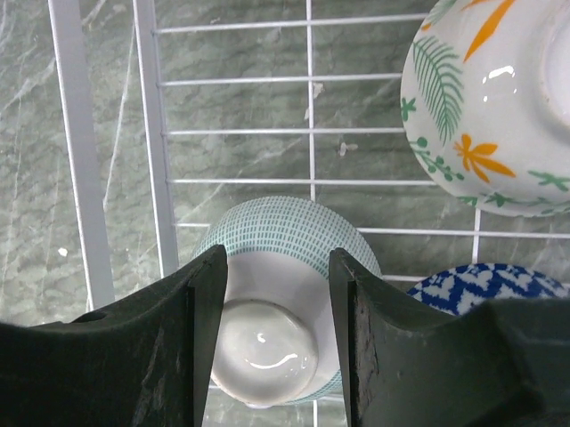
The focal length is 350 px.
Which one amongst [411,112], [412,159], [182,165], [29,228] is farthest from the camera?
[29,228]

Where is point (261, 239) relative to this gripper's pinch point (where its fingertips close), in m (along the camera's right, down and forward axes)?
(-0.010, -0.004, 0.003)

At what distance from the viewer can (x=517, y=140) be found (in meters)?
0.127

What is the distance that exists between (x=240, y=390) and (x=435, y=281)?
12.4cm

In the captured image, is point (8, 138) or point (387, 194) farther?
point (8, 138)

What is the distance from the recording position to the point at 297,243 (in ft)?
0.495

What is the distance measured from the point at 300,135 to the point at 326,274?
0.359 feet

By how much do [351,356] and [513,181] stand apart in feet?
0.319

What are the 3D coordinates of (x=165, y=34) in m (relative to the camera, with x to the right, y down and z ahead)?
(-0.083, -0.116, 0.228)

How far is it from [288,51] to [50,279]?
252 mm

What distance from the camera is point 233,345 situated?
0.148 m

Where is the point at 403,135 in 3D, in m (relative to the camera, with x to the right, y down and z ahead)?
(0.070, -0.047, 0.219)

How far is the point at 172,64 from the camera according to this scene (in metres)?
0.232

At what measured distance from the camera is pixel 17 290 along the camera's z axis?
283mm

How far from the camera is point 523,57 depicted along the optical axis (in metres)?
0.118

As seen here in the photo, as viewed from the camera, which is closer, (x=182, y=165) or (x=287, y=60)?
(x=287, y=60)

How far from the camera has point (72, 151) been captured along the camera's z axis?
0.136 m

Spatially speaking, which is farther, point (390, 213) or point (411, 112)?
point (390, 213)

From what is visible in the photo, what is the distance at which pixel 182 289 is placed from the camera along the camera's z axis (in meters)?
0.095

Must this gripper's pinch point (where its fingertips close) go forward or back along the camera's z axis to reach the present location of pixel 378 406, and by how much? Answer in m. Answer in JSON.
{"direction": "back", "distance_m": 0.074}

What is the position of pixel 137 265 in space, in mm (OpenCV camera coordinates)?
(-116, 41, 263)

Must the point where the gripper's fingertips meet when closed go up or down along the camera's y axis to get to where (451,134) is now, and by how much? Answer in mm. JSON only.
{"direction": "up", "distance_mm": 49}

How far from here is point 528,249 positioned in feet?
0.720

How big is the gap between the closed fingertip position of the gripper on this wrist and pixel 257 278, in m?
0.017

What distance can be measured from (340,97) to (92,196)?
151mm

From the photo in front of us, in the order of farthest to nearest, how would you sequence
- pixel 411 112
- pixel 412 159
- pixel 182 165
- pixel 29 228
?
pixel 29 228
pixel 182 165
pixel 412 159
pixel 411 112

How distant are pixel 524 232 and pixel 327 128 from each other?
140 millimetres
